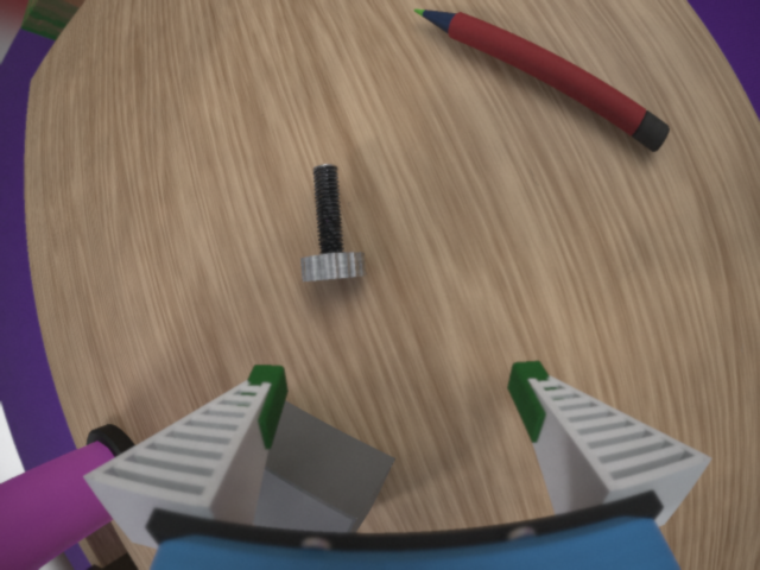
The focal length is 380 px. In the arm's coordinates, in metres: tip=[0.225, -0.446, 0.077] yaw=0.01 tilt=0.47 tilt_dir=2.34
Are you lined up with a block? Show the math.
Block: at (318, 476)
Going straight down, the gripper lands at: (434, 342)
Offset right in the picture: about -0.040 m
Offset up in the picture: about -0.054 m
Picture right, in the arm's axes = (cos(yaw), sin(yaw)) = (cos(0.01), sin(0.01)) = (1.000, 0.010)
Picture up, in the arm's axes = (-sin(yaw), cos(yaw)) = (-0.010, 1.000)
Move = offset right * picture right + offset up * picture up = -0.040 * (1.000, 0.010) + (-0.054) * (-0.010, 1.000) = (-0.039, -0.054) m
Target = tip + move = (0.225, -0.446) + (-0.039, -0.054) = (0.186, -0.500) m
Length of the move = sqrt((-0.039)^2 + (-0.054)^2) = 0.067 m
Lined up (within 0.02 m)? 0.067 >= 0.02, so no
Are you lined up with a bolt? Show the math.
Bolt: at (330, 233)
Going straight down, the gripper lands at: (434, 342)
Offset right in the picture: about -0.043 m
Offset up in the picture: about 0.049 m
Picture right, in the arm's axes = (cos(yaw), sin(yaw)) = (cos(0.01), sin(0.01)) = (1.000, 0.010)
Picture up, in the arm's axes = (-sin(yaw), cos(yaw)) = (-0.010, 1.000)
Move = offset right * picture right + offset up * picture up = -0.043 * (1.000, 0.010) + 0.049 * (-0.010, 1.000) = (-0.043, 0.049) m
Target = tip + move = (0.225, -0.446) + (-0.043, 0.049) = (0.182, -0.397) m
Length of the move = sqrt((-0.043)^2 + 0.049^2) = 0.065 m
Lined up (within 0.02 m)? 0.065 >= 0.02, so no
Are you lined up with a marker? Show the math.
Marker: at (553, 74)
Going straight down, the gripper lands at: (434, 342)
Offset right in the picture: about 0.057 m
Offset up in the picture: about 0.118 m
Picture right, in the arm's axes = (cos(yaw), sin(yaw)) = (cos(0.01), sin(0.01)) = (1.000, 0.010)
Picture up, in the arm's axes = (-sin(yaw), cos(yaw)) = (-0.010, 1.000)
Move = offset right * picture right + offset up * picture up = 0.057 * (1.000, 0.010) + 0.118 * (-0.010, 1.000) = (0.056, 0.119) m
Target = tip + move = (0.225, -0.446) + (0.056, 0.119) = (0.281, -0.327) m
Length of the move = sqrt(0.056^2 + 0.119^2) = 0.132 m
Lined up (within 0.02 m)? 0.132 >= 0.02, so no
